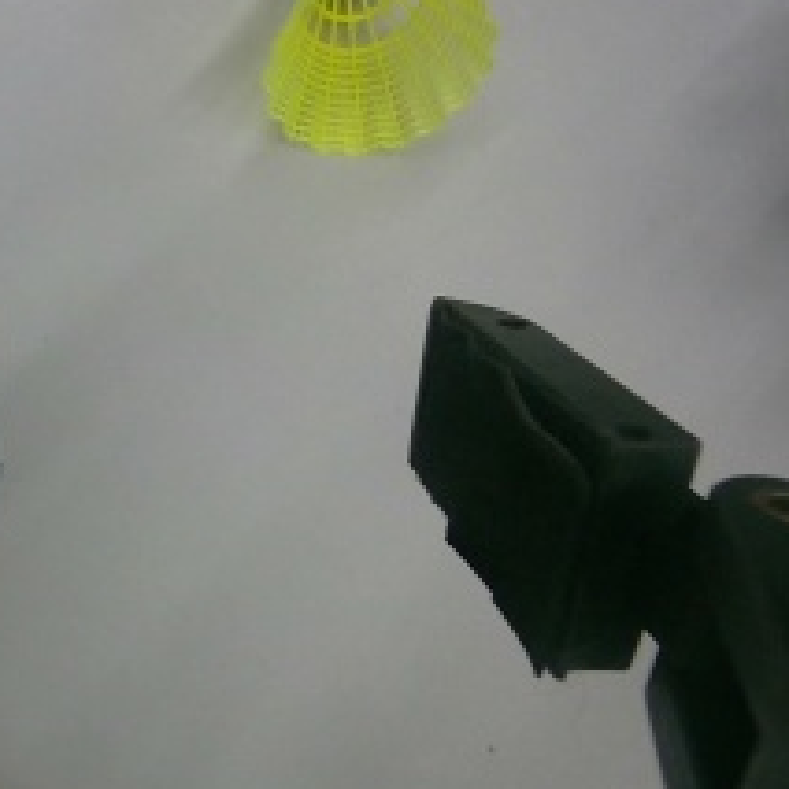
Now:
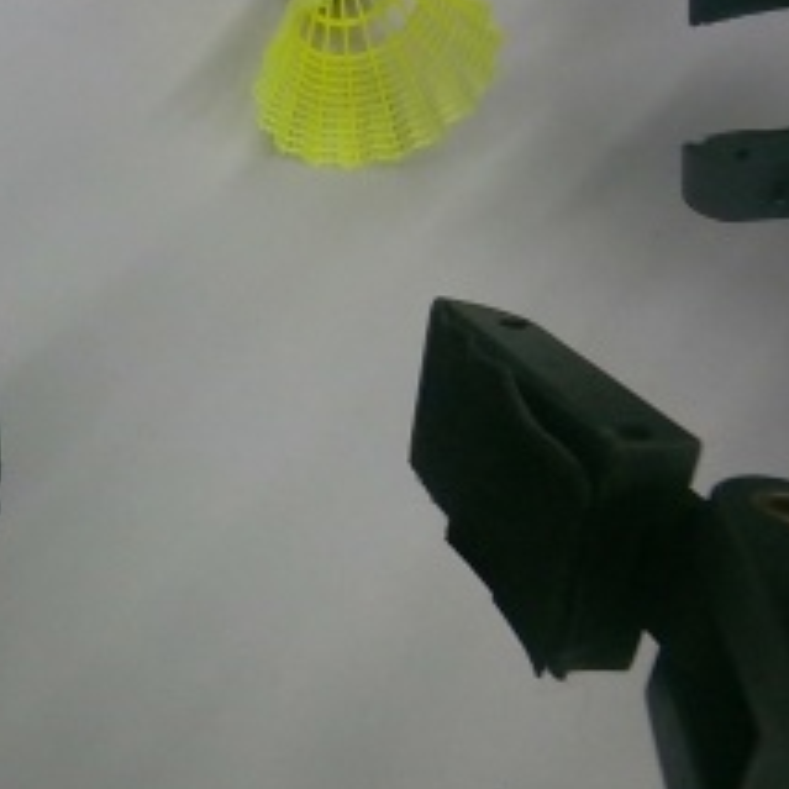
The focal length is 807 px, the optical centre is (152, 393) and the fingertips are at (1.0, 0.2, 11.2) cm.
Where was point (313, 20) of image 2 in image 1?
[320, 15]
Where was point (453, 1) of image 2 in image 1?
out of view
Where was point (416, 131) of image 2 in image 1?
[418, 120]
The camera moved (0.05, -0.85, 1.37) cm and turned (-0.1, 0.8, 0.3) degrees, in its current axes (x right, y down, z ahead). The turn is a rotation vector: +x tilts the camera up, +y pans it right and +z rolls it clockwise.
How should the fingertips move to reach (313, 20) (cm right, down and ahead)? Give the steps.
Same point in image 1: (320, 15)
Lens distortion: small
Without the rotation = (320, 15) rotated by (0.1, -0.8, -0.3) degrees = (306, 13)
Parallax in x = 306 - 313 = -7 px, too small to triangulate
Depth ≈ 24.5 cm
Right of the camera = (x - centre x) × depth / focal length = (313 - 152) × 24.5 / 807 = 4.9 cm
Down from the camera = (y - centre y) × depth / focal length = (20 - 393) × 24.5 / 807 = -11.3 cm
From the fingertips = (right, down, depth) - fingertips = (4.9, -11.3, 24.5) - (1.0, 0.2, 11.2) = (3.9, -11.5, 13.3) cm
If I closed now, would that point be between the fingertips? no
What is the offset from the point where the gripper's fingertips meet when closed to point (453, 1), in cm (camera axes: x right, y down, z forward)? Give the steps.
Same point in image 1: out of view, so can't triangulate
Depth ≈ 21.0 cm
Right of the camera = (x - centre x) × depth / focal length = (453 - 152) × 21.0 / 807 = 7.8 cm
Down from the camera = (y - centre y) × depth / focal length = (1 - 393) × 21.0 / 807 = -10.2 cm
From the fingertips = (right, down, depth) - fingertips = (7.8, -10.2, 21.0) - (1.0, 0.2, 11.2) = (6.8, -10.4, 9.8) cm
If I closed now, would that point be between the fingertips? no
